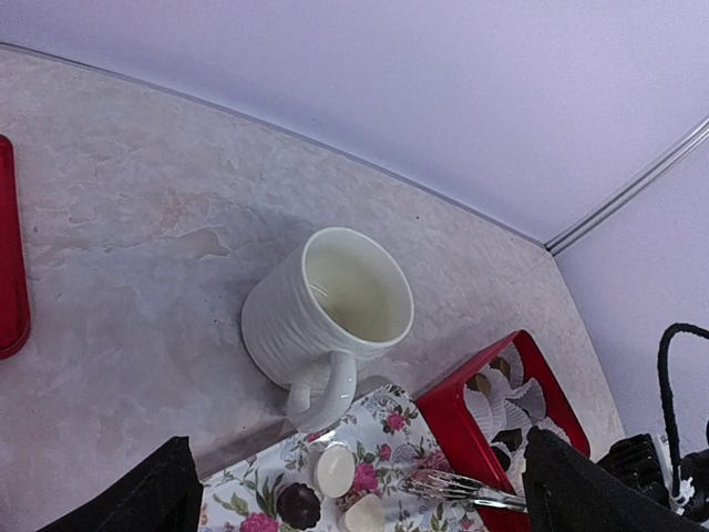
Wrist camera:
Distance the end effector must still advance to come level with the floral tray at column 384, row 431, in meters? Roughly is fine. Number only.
0.14
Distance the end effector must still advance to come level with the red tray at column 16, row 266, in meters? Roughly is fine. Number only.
0.10
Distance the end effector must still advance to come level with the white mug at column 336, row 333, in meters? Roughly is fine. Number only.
0.12
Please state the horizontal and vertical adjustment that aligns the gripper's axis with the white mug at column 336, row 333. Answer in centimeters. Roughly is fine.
left: 1, down: 4
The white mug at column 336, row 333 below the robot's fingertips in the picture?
Nope.
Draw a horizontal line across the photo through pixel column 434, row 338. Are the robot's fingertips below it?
Yep.
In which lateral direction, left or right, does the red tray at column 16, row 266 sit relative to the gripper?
left
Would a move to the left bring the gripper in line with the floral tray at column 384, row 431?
Nope.
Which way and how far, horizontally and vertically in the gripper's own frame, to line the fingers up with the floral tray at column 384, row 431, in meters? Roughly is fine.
right: 0.02, down: 0.16
